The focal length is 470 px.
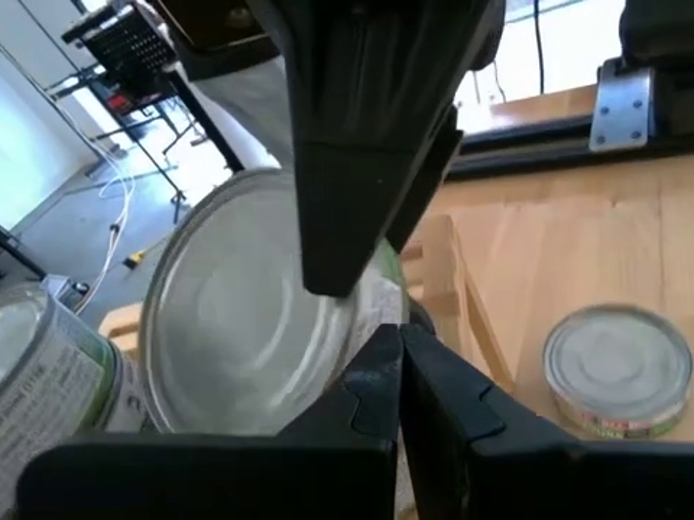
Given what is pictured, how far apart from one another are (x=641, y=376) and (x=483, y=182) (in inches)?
11.77

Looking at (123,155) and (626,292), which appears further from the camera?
(123,155)

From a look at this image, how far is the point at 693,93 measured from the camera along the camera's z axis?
1.321ft

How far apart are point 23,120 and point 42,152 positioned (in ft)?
0.97

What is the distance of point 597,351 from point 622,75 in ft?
1.23

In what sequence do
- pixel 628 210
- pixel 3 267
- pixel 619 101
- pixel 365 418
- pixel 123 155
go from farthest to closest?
pixel 123 155 → pixel 3 267 → pixel 619 101 → pixel 628 210 → pixel 365 418

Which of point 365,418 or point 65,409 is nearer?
point 365,418

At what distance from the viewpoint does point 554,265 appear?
40.4cm

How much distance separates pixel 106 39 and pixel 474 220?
2202 millimetres

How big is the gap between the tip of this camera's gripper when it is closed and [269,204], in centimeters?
6.5

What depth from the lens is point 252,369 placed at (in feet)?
0.43

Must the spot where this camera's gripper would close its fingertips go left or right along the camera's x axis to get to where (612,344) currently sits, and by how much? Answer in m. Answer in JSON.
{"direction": "right", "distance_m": 0.159}

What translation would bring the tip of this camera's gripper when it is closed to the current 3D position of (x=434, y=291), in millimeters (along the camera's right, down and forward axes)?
(28, -6, 104)

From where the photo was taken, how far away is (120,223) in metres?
3.46

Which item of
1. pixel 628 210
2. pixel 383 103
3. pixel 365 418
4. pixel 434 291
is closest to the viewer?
pixel 365 418

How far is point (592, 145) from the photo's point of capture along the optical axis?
462 mm

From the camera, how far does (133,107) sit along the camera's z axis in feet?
7.45

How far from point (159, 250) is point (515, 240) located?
2710mm

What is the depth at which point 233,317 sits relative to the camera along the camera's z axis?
139 mm

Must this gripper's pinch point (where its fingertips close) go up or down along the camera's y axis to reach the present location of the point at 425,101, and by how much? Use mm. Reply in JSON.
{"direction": "up", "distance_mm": 51}

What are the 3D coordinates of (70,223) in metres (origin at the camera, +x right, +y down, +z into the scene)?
(-2.346, -0.312, 3.984)

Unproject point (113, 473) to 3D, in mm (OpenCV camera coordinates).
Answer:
(-18, 16, 35)

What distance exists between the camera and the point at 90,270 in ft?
10.13

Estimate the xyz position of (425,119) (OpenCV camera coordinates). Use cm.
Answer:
(1.6, -2.8, 9.2)

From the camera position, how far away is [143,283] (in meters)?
2.65

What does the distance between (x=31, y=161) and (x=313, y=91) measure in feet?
16.77

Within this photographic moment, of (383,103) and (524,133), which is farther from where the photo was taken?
(524,133)
